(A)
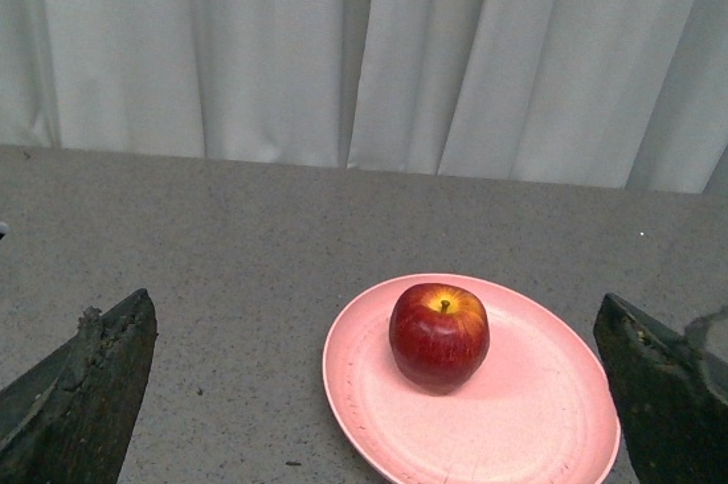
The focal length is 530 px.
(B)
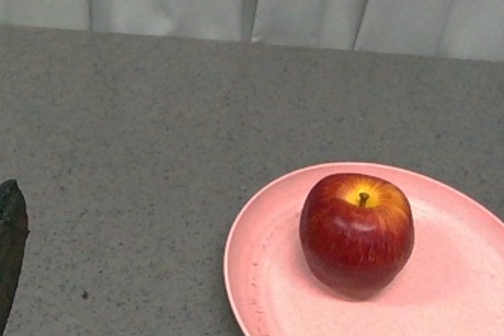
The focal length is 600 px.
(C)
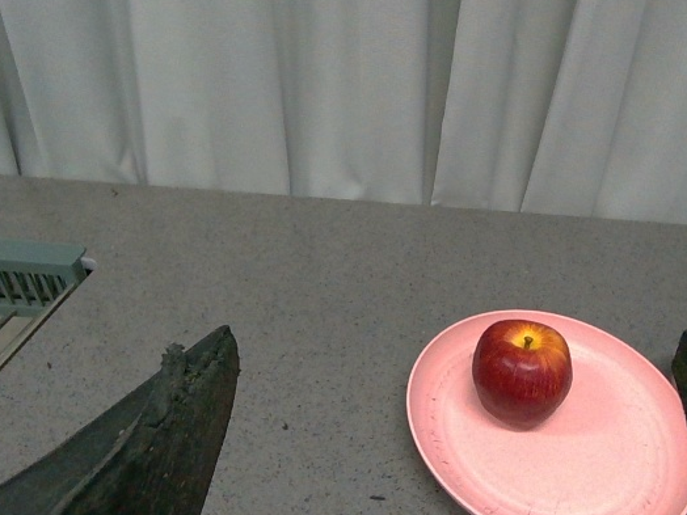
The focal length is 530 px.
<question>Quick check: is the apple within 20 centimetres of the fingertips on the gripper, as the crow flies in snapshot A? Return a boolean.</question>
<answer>false</answer>
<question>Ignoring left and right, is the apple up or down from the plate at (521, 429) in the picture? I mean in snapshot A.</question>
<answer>up</answer>
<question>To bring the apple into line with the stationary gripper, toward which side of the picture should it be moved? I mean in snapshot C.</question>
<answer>left</answer>
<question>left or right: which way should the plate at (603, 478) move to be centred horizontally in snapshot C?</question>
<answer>left</answer>
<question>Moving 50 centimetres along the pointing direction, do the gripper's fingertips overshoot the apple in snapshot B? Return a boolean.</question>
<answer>true</answer>
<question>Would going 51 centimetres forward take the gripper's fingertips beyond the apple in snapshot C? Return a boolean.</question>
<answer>true</answer>
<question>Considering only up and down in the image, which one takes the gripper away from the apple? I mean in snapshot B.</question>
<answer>up</answer>
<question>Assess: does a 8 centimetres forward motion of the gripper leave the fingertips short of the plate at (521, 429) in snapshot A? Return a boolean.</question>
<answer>true</answer>
